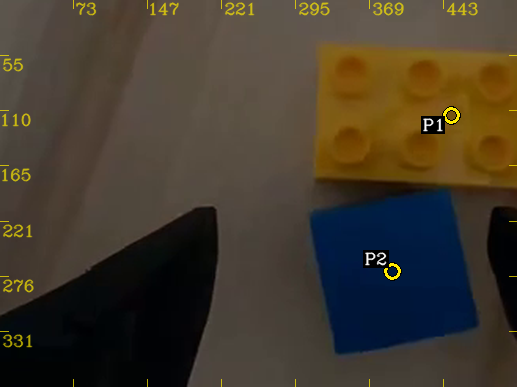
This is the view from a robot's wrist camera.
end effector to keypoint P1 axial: 0.016m
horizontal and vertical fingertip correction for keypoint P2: 0.006m to the right; 0.004m down
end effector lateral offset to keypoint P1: 0.022m to the right
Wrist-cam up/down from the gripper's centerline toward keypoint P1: up
